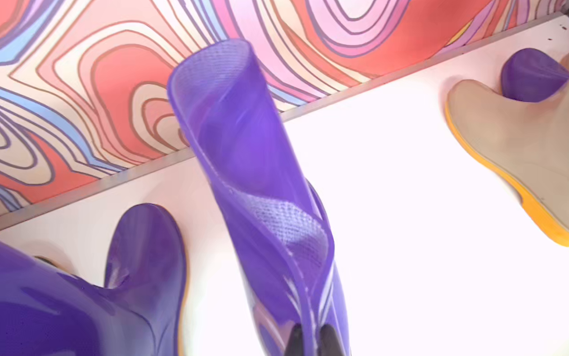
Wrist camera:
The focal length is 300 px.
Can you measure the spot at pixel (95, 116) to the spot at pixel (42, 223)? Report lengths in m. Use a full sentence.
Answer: A straight line from the spot at pixel (95, 116) to the spot at pixel (42, 223) would be 0.158 m long.
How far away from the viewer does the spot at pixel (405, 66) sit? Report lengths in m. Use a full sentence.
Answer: Relative to the camera, the spot at pixel (405, 66) sits at a depth of 0.511 m.
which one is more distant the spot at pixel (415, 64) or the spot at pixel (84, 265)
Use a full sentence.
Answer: Comparing the spot at pixel (415, 64) with the spot at pixel (84, 265), the object at greater depth is the spot at pixel (415, 64).
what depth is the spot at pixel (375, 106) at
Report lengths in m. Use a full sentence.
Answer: Looking through the camera, the spot at pixel (375, 106) is about 0.457 m away.
